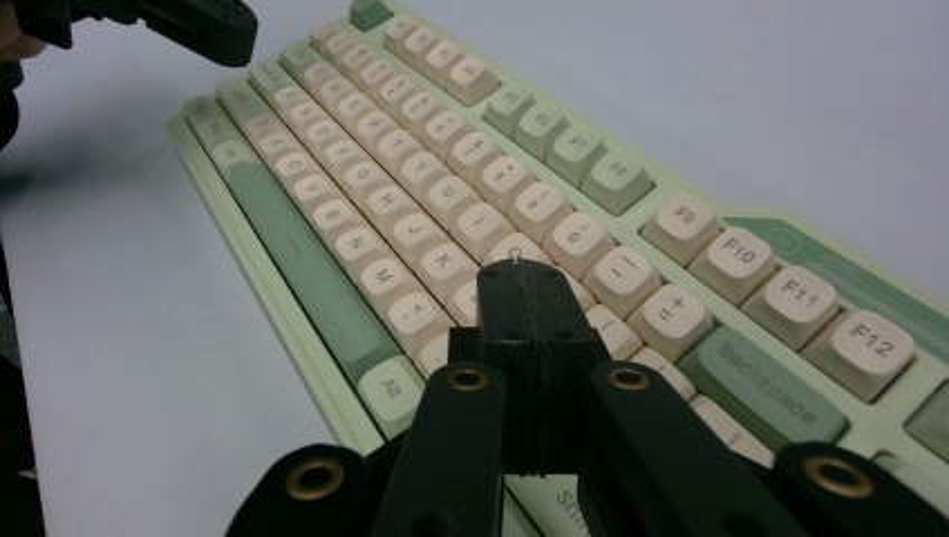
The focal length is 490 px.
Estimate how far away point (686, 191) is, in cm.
16.5
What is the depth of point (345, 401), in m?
0.143
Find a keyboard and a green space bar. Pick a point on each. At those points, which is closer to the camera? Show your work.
Keyboard: pixel (392, 168), depth ≈ 19.5 cm
Green space bar: pixel (350, 330), depth ≈ 15.3 cm
Depths: 15.3 < 19.5
Answer: green space bar
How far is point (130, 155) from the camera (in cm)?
27.2
